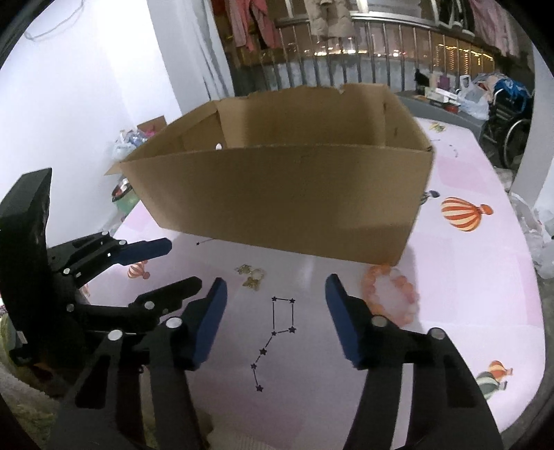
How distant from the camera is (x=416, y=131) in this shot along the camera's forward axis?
10.7 cm

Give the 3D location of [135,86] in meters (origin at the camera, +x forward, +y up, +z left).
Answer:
(0.958, 0.968, 0.936)

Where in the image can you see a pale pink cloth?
(467, 277)

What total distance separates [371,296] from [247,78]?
2.605 metres

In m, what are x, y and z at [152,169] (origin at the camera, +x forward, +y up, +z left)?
(0.176, 0.058, 0.118)

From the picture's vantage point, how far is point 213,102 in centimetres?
32.6

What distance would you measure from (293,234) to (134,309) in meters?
0.137

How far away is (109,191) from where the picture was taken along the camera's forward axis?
1195mm

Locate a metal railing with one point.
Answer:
(381, 45)

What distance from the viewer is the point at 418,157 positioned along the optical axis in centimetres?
9.2

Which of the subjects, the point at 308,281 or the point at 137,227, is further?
the point at 137,227

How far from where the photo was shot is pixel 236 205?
0.176 metres

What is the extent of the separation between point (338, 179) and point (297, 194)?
1.26 inches

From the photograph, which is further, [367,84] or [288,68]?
[288,68]

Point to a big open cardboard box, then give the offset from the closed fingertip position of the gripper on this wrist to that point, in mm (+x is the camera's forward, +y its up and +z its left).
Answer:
(284,193), offset (18, 62, -6)

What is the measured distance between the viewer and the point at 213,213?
0.198 metres

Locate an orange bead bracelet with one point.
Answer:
[391,294]

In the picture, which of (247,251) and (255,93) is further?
(255,93)

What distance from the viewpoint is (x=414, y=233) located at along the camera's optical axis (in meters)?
0.187

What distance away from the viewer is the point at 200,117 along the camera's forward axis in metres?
0.309

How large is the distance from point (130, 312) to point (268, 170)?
0.129 meters
